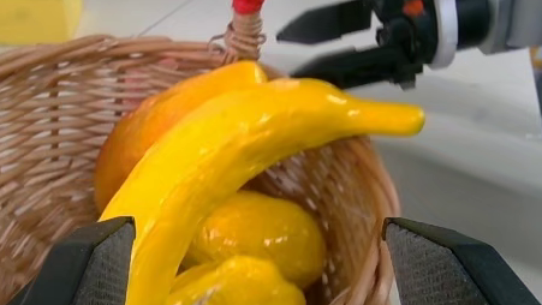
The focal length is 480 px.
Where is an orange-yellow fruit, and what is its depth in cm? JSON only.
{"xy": [162, 119], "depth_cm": 22.3}
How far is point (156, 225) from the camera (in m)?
0.15
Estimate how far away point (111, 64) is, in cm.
24.0
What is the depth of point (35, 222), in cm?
26.3
